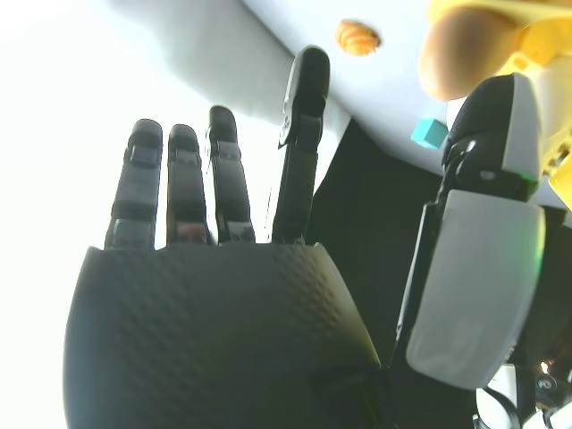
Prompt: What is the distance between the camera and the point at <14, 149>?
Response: Roughly 21.8 cm.

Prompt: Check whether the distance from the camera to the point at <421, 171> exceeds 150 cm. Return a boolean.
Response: False

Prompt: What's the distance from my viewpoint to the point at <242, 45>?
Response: Roughly 31.6 cm.

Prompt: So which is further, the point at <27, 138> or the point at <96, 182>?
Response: The point at <96, 182>.

